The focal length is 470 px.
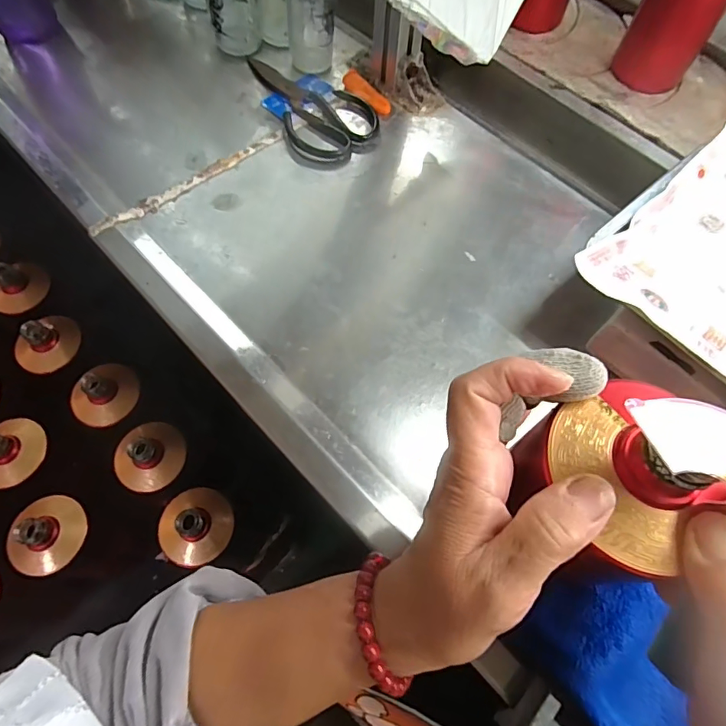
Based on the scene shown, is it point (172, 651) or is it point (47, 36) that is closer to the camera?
point (172, 651)

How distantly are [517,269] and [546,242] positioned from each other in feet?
0.169

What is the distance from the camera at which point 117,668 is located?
238mm

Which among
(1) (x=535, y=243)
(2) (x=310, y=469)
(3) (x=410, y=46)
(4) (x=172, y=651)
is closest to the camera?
(4) (x=172, y=651)

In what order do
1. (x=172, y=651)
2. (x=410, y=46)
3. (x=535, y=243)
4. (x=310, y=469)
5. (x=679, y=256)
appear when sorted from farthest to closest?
(x=410, y=46) > (x=535, y=243) > (x=679, y=256) > (x=310, y=469) > (x=172, y=651)

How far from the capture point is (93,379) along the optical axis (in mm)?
545

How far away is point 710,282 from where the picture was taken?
395 mm

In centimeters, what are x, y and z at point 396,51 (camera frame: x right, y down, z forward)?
(3.8, -35.3, 53.4)

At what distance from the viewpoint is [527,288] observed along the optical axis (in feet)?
1.484

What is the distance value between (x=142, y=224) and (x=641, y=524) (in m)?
0.467

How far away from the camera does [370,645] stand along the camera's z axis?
0.656 ft

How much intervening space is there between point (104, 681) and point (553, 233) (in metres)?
0.507

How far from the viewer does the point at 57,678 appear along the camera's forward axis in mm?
239

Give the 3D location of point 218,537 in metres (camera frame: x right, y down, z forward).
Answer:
(-0.155, 0.187, 0.504)

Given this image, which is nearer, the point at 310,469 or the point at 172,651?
the point at 172,651

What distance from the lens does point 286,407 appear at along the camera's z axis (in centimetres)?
37.6

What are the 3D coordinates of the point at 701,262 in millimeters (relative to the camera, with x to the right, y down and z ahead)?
(291, -87, 405)

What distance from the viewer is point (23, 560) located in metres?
0.487

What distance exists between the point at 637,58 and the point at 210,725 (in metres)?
0.732

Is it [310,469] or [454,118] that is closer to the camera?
[310,469]

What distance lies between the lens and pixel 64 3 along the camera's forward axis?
617 mm

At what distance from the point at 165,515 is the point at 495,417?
17.24 inches

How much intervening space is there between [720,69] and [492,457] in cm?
66.7
